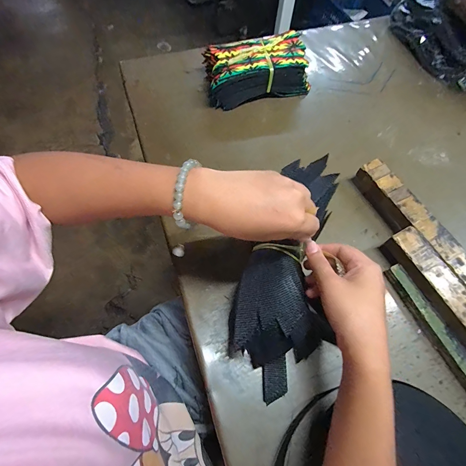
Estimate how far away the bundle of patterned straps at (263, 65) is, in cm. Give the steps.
Edge pixels: (207, 79), (307, 60)
Actual size ≈ 19.4 cm
Size in pixels = √((307 − 207)² + (79 − 60)²) = 102 px
Focal length ≈ 280 px
Depth = focal length × actual size / size in pixels = 280 × 19.4 / 102 = 53.3 cm
